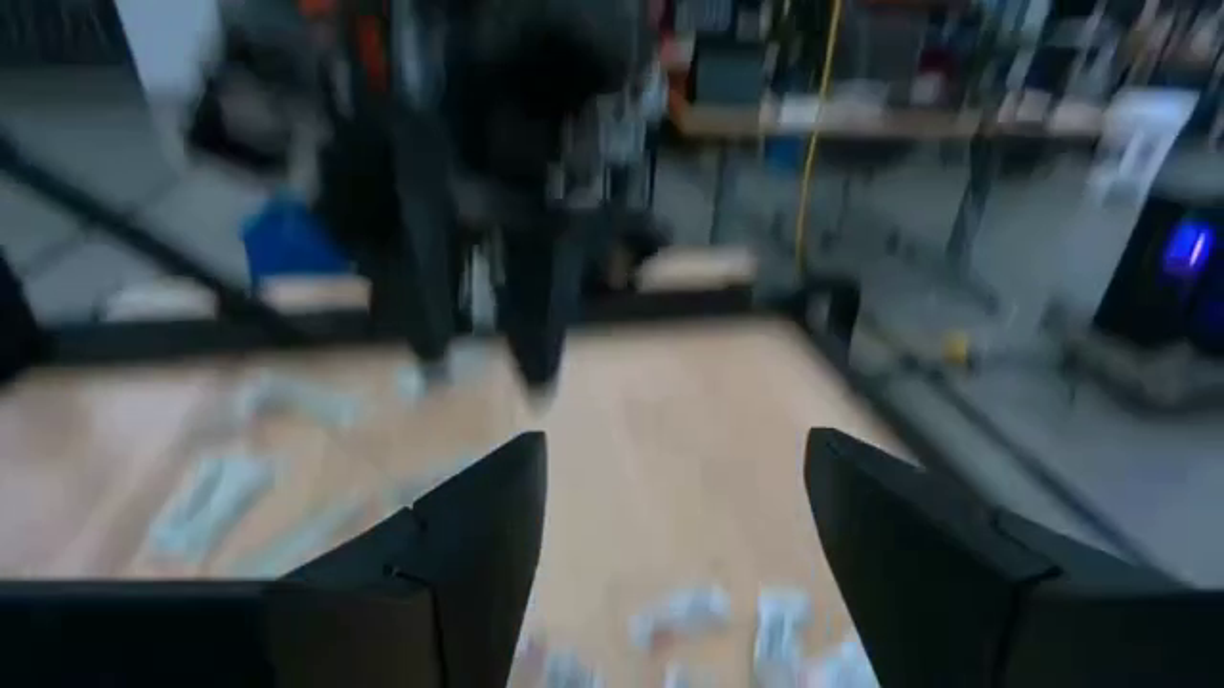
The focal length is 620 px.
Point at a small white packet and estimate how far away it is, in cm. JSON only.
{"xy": [695, 610], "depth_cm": 35.4}
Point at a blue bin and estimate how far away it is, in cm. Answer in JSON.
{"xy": [291, 249], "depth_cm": 207.8}
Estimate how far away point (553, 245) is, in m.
0.236
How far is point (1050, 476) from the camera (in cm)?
173.2
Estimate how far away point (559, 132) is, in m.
0.238
